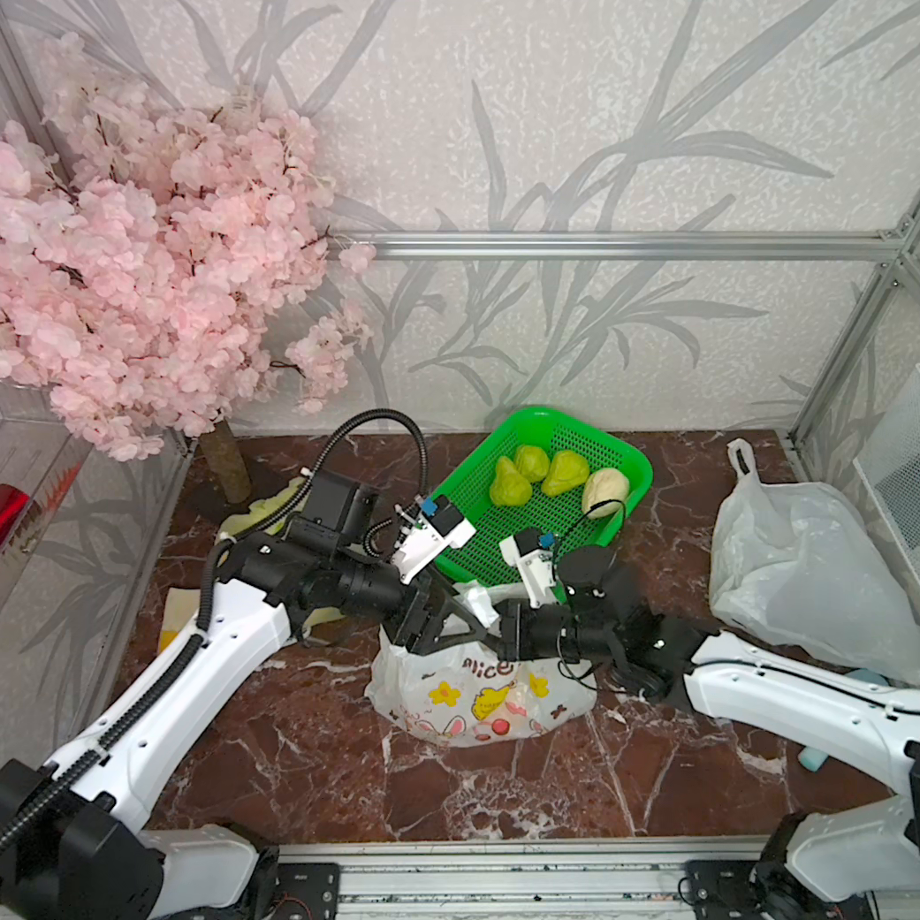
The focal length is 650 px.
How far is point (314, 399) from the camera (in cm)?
94.8
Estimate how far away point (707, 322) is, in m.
1.103
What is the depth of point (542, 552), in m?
0.730
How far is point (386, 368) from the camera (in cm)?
116.9
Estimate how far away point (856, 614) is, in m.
0.930
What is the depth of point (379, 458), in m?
1.207
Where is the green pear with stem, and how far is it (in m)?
(508, 489), 1.071 m
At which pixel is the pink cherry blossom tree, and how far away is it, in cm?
(149, 269), 73.2 cm
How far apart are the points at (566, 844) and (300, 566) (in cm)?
52.7
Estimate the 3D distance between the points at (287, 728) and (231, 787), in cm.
9.6
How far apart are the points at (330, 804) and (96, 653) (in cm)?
45.8
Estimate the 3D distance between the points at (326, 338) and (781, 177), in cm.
67.4
